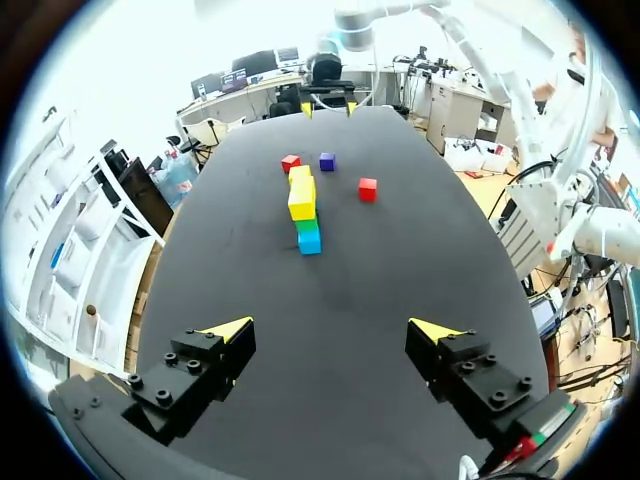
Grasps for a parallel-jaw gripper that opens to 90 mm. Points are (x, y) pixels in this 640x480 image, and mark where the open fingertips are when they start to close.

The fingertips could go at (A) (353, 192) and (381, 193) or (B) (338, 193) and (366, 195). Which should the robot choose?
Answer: A

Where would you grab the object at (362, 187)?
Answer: [[353, 191], [380, 194]]

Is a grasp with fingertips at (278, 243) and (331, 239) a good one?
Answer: No

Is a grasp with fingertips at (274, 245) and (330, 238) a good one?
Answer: No

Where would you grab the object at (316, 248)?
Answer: [[285, 204], [325, 200]]

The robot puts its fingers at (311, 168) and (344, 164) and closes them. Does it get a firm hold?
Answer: Yes

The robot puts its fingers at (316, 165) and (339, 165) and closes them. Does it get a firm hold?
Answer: Yes

